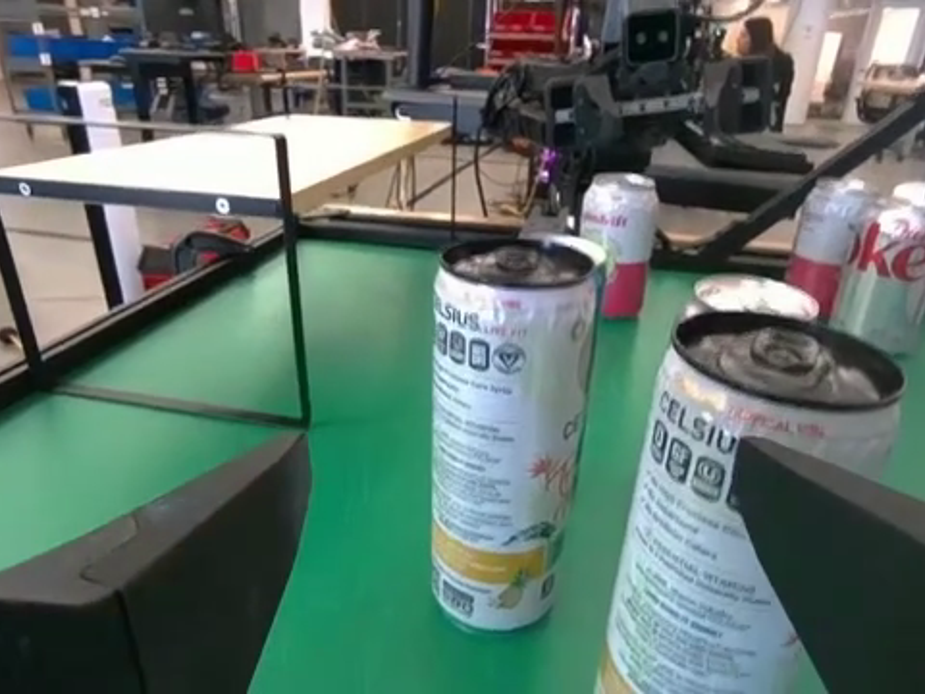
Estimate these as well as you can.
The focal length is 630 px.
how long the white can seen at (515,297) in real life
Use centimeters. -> 15.6 centimeters
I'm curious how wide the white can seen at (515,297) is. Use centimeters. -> 5.3 centimeters
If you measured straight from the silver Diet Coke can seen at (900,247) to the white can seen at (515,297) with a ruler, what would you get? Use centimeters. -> 45.9 centimeters
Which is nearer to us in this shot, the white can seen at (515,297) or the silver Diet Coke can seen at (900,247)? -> The white can
